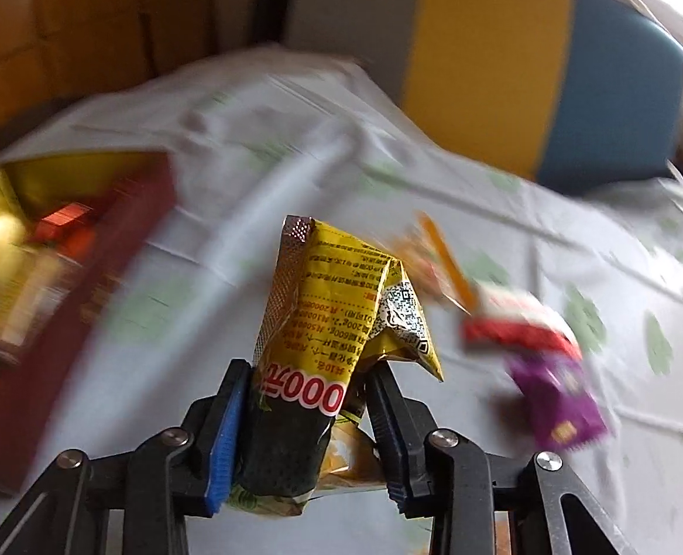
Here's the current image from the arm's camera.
point (244, 88) vs point (162, 483) farther: point (244, 88)
point (600, 342) range from camera: 0.223 metres
point (439, 10) distance to camera: 0.674 metres
farther target (point (508, 496), point (109, 400)): point (109, 400)
